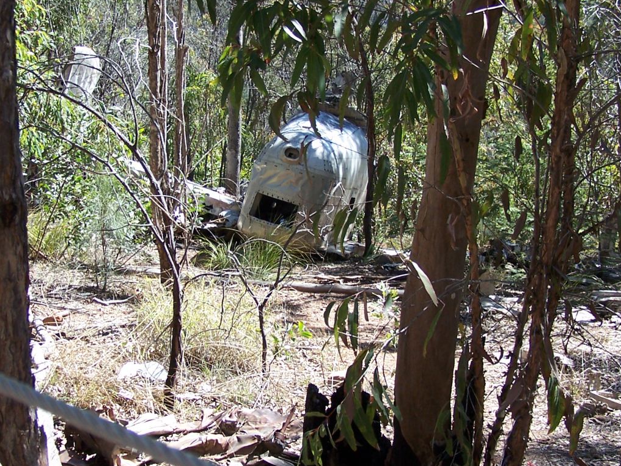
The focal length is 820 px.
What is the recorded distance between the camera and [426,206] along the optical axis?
3.54m

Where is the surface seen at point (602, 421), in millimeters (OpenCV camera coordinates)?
(2049, 1320, 5890)

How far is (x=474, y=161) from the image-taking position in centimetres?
342

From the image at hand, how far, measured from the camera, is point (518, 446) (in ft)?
10.7

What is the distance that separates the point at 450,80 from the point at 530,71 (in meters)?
0.39

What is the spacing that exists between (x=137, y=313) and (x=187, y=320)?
0.72m

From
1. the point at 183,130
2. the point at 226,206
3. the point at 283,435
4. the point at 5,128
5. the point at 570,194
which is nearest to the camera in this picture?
the point at 5,128

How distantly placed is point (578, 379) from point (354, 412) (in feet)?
11.9

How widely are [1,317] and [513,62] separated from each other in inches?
87.2

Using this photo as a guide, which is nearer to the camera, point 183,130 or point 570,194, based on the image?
point 570,194

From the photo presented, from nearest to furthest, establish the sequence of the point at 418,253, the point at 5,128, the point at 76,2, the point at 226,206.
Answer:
1. the point at 5,128
2. the point at 418,253
3. the point at 226,206
4. the point at 76,2

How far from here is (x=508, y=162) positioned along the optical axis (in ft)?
44.0

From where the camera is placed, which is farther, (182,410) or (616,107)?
(616,107)

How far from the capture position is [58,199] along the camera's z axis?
10.6m

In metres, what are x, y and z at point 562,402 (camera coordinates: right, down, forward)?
(0.85, 0.57, 2.85)

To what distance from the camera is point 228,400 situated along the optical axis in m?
5.99

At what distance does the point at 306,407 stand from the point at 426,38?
200 cm

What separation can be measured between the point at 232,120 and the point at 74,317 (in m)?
9.15

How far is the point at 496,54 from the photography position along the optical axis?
11.3m

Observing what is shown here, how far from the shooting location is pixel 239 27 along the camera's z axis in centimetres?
289

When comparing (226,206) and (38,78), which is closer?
(38,78)

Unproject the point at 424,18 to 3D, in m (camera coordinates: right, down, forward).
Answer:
(0.36, -0.67, 2.60)

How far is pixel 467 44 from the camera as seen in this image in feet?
11.1
